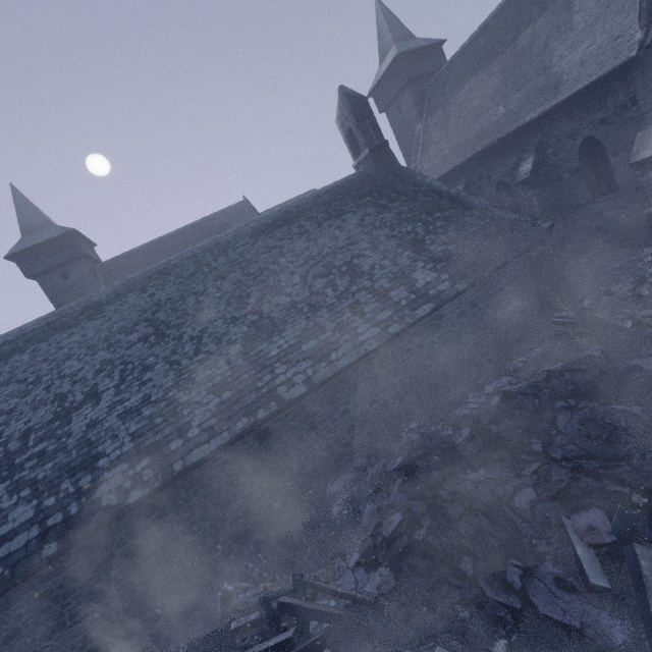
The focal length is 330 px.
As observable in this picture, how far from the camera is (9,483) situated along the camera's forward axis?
8820 millimetres

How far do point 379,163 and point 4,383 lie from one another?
58.8 ft

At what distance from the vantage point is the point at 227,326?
448 inches

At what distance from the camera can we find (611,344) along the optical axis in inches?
354

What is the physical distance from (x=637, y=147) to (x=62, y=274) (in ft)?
102

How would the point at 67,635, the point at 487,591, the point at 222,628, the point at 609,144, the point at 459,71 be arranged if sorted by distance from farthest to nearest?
the point at 459,71 > the point at 609,144 > the point at 67,635 > the point at 222,628 > the point at 487,591

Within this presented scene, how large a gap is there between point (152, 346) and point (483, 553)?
35.6 ft

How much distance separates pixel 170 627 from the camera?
7.61 meters

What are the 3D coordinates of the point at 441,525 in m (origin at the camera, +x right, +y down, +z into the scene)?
(2.13, 3.67, 6.01)

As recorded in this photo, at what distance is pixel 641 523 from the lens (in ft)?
15.4

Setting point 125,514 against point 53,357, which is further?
point 53,357

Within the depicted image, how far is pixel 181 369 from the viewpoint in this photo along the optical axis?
34.4ft

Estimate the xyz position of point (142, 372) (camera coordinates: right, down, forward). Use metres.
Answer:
(-5.99, 1.51, 10.62)

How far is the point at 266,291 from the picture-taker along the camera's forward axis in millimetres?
12250

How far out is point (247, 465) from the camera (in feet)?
30.2

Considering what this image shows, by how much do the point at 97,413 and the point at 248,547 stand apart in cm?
597

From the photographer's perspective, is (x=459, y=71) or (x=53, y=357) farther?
(x=459, y=71)

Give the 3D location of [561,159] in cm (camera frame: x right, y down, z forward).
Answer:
(1044, -738, 1444)

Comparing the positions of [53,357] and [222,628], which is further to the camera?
[53,357]

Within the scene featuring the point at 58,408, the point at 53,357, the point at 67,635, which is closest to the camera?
the point at 67,635

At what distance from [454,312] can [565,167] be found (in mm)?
9462

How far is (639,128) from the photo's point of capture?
1176cm

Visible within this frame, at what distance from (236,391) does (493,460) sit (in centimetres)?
695
